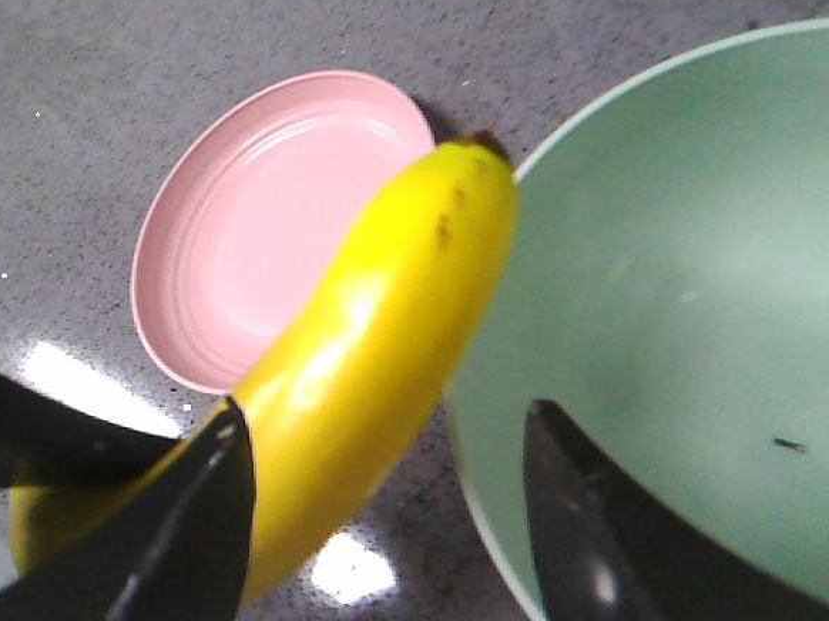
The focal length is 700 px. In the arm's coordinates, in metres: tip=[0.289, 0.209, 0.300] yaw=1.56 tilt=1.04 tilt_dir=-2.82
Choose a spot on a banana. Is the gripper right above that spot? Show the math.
Banana: at (336, 400)
Going straight down, the gripper lands at: (629, 595)
Error right in the picture: about -0.026 m
Error up in the picture: about 0.025 m
Picture right, in the arm's axes = (cos(yaw), sin(yaw)) = (cos(1.56), sin(1.56)) = (0.011, 1.000)
Picture up, in the arm's axes = (-sin(yaw), cos(yaw)) = (-1.000, 0.011)
Move = error right * picture right + error up * picture up = -0.026 * (0.011, 1.000) + 0.025 * (-1.000, 0.011) = (-0.025, -0.026) m
Goal = tip + move = (0.289, 0.209) + (-0.025, -0.026) = (0.264, 0.183) m
Distance to move = sqrt((-0.025)^2 + (-0.026)^2) = 0.036 m
Lined up (within 0.02 m)? 0.036 >= 0.02, so no
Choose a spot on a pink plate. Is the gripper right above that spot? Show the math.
Pink plate: at (251, 214)
Going straight down, the gripper lands at: (629, 595)
Error right in the picture: about -0.173 m
Error up in the picture: about 0.226 m
Picture right, in the arm's axes = (cos(yaw), sin(yaw)) = (cos(1.56), sin(1.56)) = (0.011, 1.000)
Picture up, in the arm's axes = (-sin(yaw), cos(yaw)) = (-1.000, 0.011)
Move = error right * picture right + error up * picture up = -0.173 * (0.011, 1.000) + 0.226 * (-1.000, 0.011) = (-0.228, -0.171) m
Goal = tip + move = (0.289, 0.209) + (-0.228, -0.171) = (0.061, 0.038) m
Distance to move = sqrt((-0.228)^2 + (-0.171)^2) = 0.285 m
Lined up (within 0.02 m)? 0.285 >= 0.02, so no
